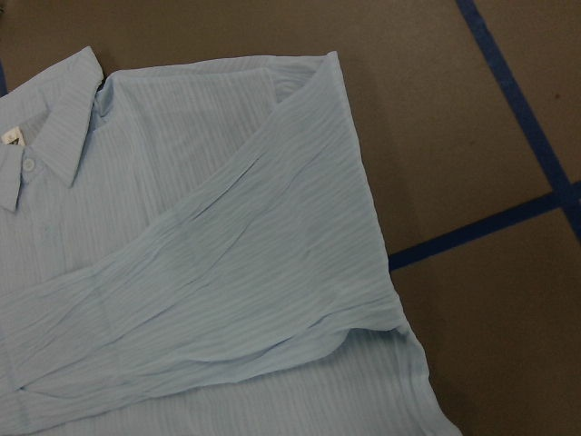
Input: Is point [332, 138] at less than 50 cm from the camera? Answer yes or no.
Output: yes
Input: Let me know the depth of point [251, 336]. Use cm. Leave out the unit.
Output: 29.6
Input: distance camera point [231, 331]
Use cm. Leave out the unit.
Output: 30.2
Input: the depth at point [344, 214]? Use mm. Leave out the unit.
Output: 276
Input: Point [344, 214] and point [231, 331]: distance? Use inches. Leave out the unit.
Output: 4.6
